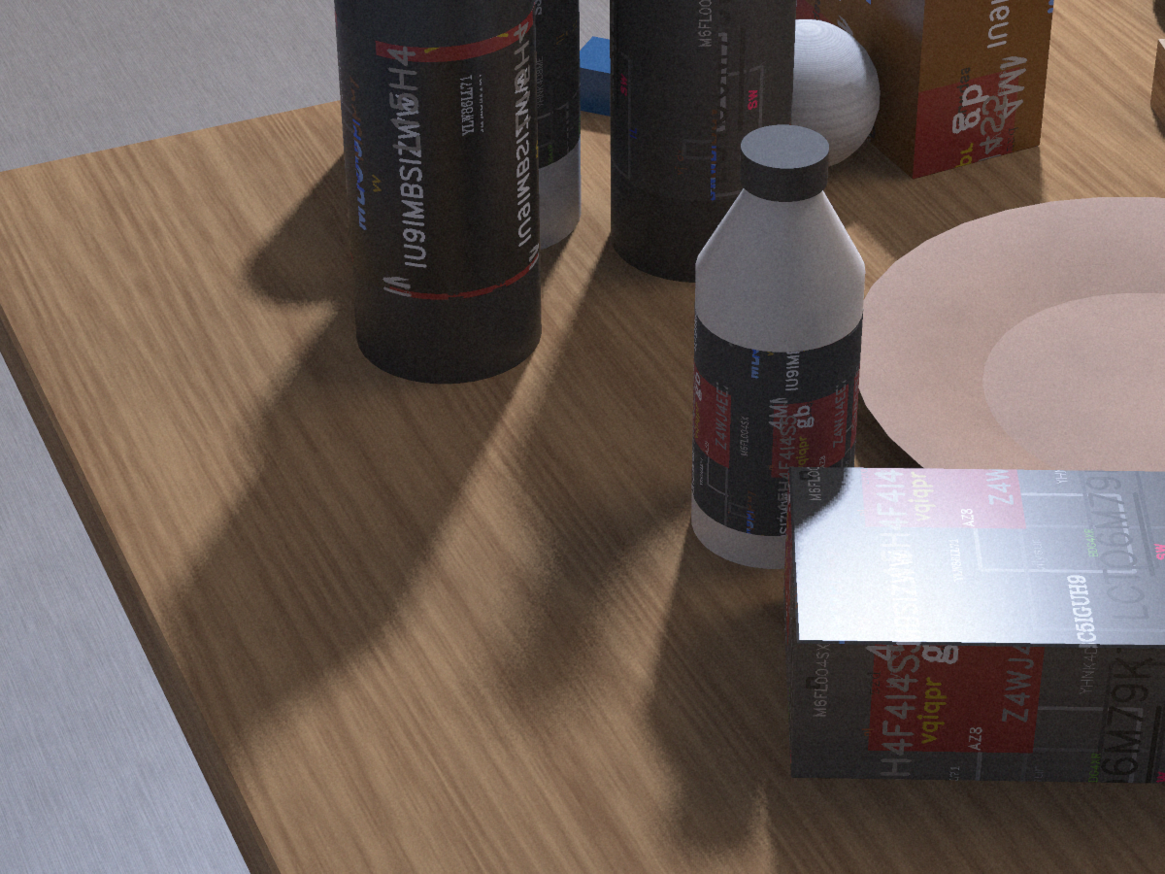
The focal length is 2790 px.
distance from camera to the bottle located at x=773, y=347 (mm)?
The bottle located at x=773, y=347 sits about 960 mm away.
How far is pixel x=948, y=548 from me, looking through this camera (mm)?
It's 928 mm away.
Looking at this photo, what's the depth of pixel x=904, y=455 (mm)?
1072 mm from the camera.
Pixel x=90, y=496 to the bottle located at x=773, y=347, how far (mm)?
275 mm
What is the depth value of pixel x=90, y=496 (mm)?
About 1057 mm.
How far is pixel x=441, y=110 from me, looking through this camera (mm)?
Looks like 1043 mm.
